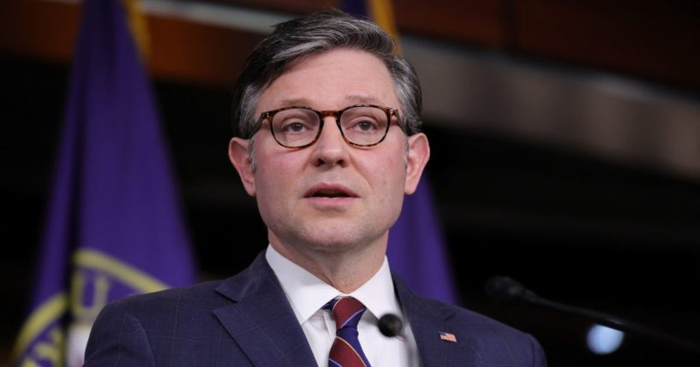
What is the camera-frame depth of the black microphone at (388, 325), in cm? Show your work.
Opposite edges: (376, 325), (403, 325)
Actual size across the line of sight: about 2.3 cm
Size in pixels = 403 - 376 = 27 px
Focal length: about 3530 px
Distance = focal length * actual size / size in pixels = 3530 * 2.3 / 27 = 300.7 cm
